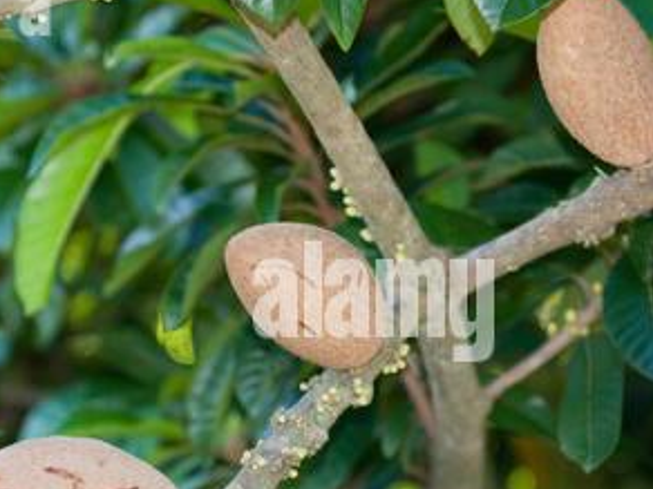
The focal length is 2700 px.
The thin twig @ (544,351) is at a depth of 67.2 inches.
